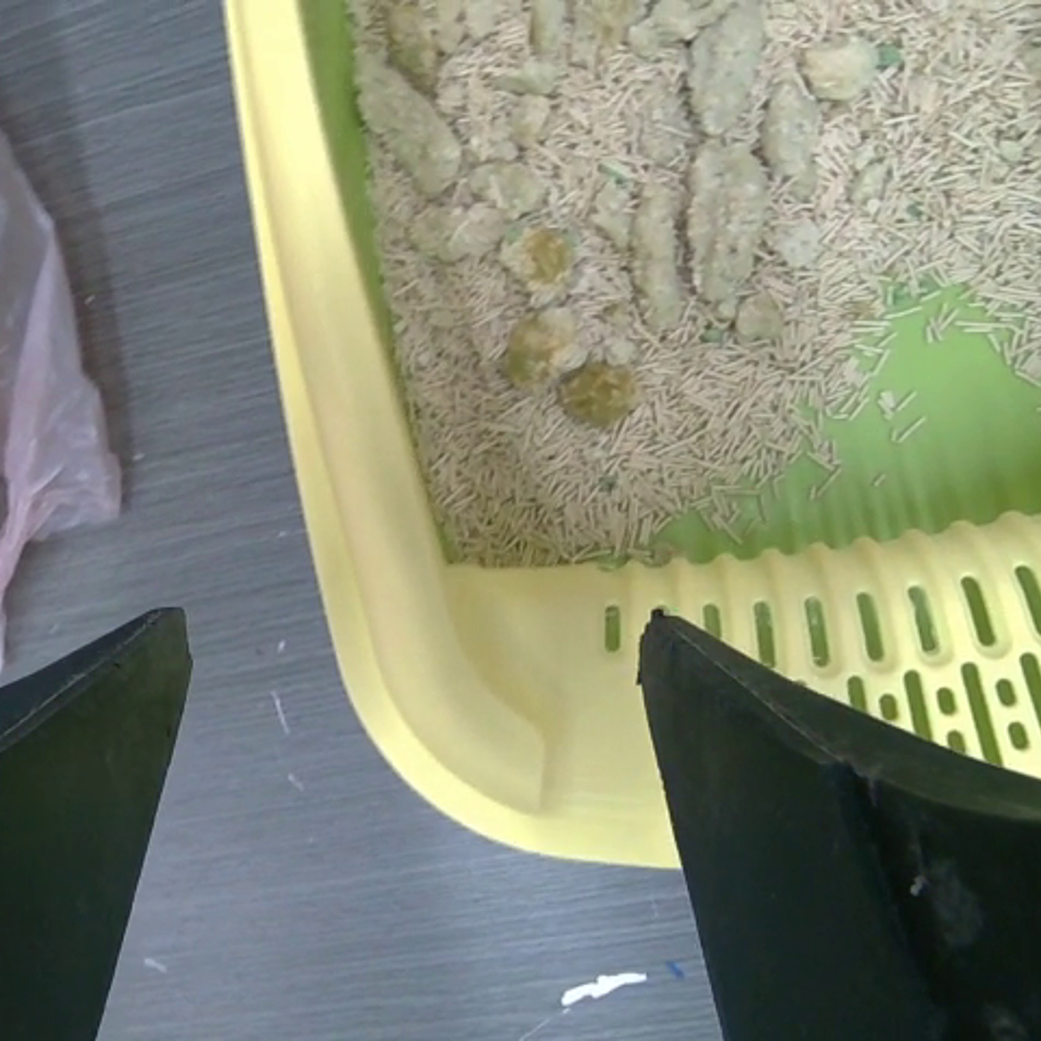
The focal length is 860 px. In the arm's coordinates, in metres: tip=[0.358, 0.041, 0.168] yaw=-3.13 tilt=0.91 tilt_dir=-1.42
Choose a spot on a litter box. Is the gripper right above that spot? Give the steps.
Litter box: at (948, 597)
Spot straight below the gripper: (455, 612)
Gap right in the image ≈ 0.114 m
Gap up in the image ≈ 0.003 m
Image right, in the arm's axes = (cos(yaw), sin(yaw)) = (cos(-3.13), sin(-3.13)) = (-1.000, -0.012)
Image up, in the arm's axes = (-sin(yaw), cos(yaw)) = (0.012, -1.000)
Move = gap right * image right + gap up * image up = 0.114 * (-1.000, -0.012) + 0.003 * (0.012, -1.000) = (-0.114, -0.004) m
New position = tip + move = (0.358, 0.041) + (-0.114, -0.004) = (0.244, 0.037) m
Distance to move = sqrt((-0.114)^2 + (-0.004)^2) = 0.114 m
Lined up (within 0.02 m)? 0.114 >= 0.02, so no
